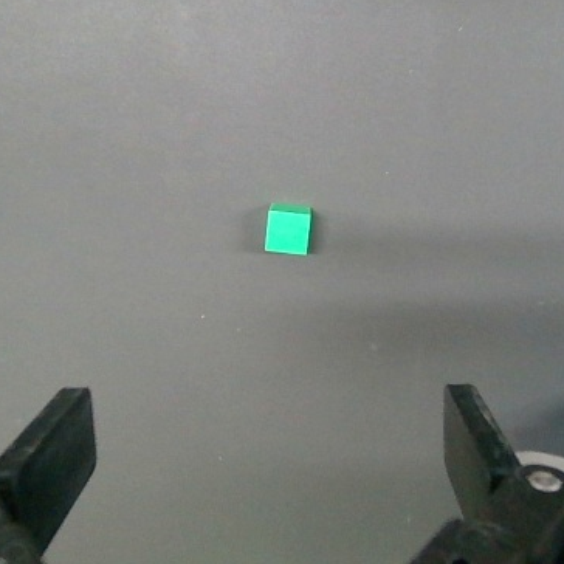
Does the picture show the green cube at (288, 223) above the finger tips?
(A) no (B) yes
B
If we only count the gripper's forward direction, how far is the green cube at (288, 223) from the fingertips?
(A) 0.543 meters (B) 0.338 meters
B
